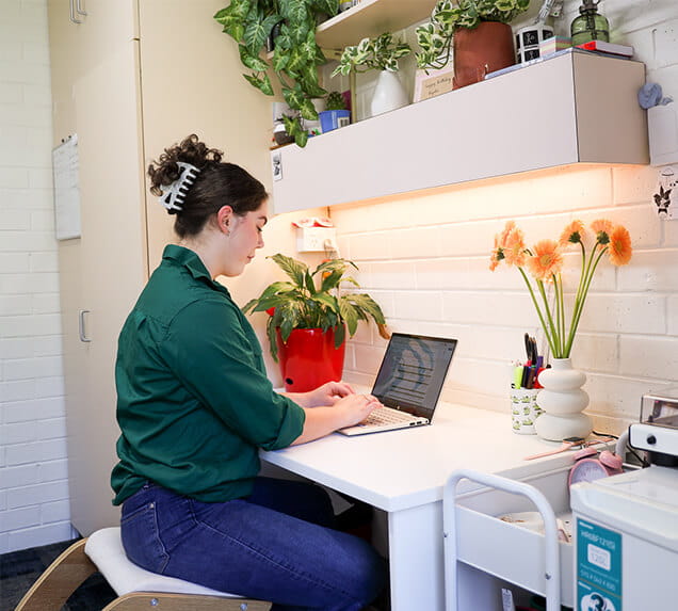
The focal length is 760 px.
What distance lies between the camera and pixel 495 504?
154 cm

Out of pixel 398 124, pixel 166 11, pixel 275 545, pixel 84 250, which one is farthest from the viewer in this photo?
pixel 84 250

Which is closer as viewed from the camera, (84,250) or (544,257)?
(544,257)

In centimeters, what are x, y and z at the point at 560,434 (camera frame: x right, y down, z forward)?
(50, 29, 171)

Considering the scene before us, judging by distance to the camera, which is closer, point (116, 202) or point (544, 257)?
point (544, 257)

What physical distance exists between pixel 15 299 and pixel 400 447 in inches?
86.7

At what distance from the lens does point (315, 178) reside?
232 centimetres

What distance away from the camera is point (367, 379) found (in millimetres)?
2635

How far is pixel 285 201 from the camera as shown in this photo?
2.47 m

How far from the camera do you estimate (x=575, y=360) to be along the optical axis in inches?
74.1

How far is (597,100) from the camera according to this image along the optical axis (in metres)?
1.53

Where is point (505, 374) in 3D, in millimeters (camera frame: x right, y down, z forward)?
(458, 190, 2080)

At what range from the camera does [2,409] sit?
326 centimetres

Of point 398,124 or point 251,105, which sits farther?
point 251,105

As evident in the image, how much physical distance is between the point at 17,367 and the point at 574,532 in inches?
109

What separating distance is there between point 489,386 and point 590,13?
1002 mm

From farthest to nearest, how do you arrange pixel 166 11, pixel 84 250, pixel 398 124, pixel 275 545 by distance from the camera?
pixel 84 250 → pixel 166 11 → pixel 398 124 → pixel 275 545

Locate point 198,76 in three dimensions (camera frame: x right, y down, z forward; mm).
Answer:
(-464, -758, 2504)

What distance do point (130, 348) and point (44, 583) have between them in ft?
1.95

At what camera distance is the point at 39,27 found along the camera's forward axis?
3297mm

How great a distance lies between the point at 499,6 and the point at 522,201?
50cm

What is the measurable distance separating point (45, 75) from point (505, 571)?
2.93 metres

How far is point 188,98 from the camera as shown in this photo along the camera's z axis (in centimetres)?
249
